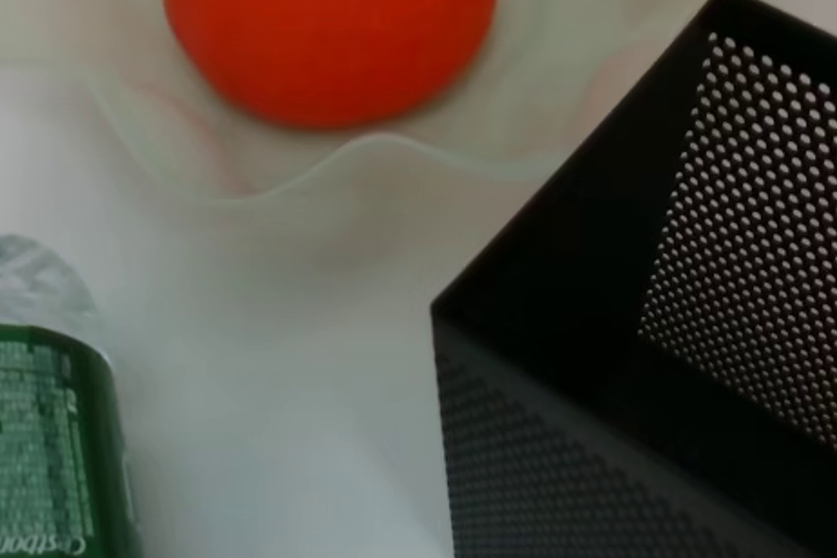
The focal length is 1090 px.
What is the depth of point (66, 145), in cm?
31.2
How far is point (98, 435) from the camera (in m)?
0.22
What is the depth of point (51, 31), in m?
0.29
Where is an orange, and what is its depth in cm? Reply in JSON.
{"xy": [310, 48], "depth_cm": 26.6}
